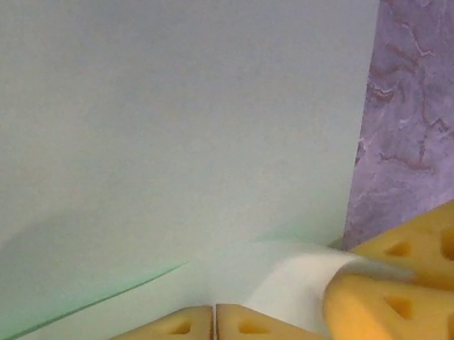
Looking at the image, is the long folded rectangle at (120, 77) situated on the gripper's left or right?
left
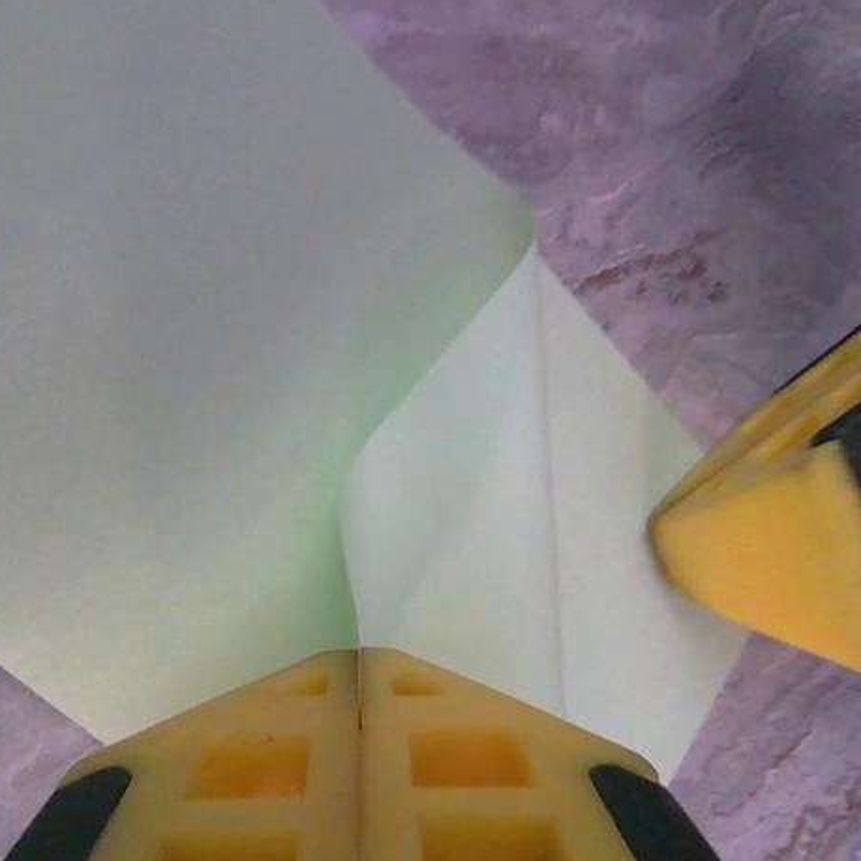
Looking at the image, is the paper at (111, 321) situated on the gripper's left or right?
left
